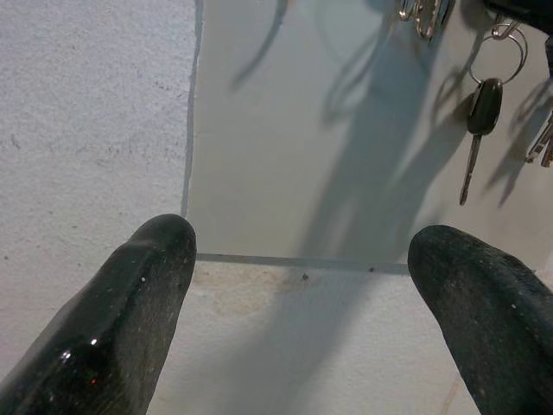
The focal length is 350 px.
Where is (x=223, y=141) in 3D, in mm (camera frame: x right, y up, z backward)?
(-35, 41, -222)

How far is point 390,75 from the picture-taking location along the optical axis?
8.56 inches

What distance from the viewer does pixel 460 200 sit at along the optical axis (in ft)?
0.862

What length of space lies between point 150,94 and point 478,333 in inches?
7.82

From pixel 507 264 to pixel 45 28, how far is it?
0.230 metres

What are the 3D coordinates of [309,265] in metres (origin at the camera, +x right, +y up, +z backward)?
(0.023, -0.046, -0.273)

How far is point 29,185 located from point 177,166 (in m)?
0.091

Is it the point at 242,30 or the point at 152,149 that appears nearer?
the point at 242,30

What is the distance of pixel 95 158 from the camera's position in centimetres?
21.6

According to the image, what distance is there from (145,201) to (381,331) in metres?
0.230

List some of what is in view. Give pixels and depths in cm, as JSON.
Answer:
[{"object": "black-headed key", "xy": [482, 108], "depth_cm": 21.1}]

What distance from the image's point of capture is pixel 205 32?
0.195 meters

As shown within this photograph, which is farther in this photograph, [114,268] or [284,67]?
[284,67]

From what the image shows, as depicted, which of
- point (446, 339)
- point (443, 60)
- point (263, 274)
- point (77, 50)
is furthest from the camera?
point (263, 274)

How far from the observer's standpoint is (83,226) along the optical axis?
0.234 meters

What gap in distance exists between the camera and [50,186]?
0.719 feet

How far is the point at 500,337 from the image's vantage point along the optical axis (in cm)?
6.7

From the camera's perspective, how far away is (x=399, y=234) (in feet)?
0.884
